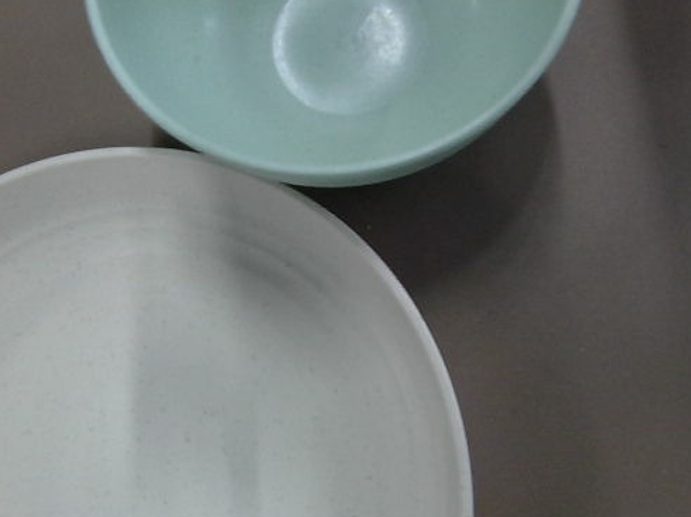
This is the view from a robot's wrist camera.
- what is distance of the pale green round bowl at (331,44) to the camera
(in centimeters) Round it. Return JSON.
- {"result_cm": 22}
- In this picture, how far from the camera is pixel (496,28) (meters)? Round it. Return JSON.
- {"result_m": 0.19}
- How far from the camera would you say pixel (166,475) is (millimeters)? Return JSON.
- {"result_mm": 203}
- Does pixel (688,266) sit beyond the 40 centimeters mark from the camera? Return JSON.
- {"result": false}
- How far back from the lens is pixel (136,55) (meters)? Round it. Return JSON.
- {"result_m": 0.18}
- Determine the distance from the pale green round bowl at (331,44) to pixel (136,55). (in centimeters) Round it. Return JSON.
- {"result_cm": 7}
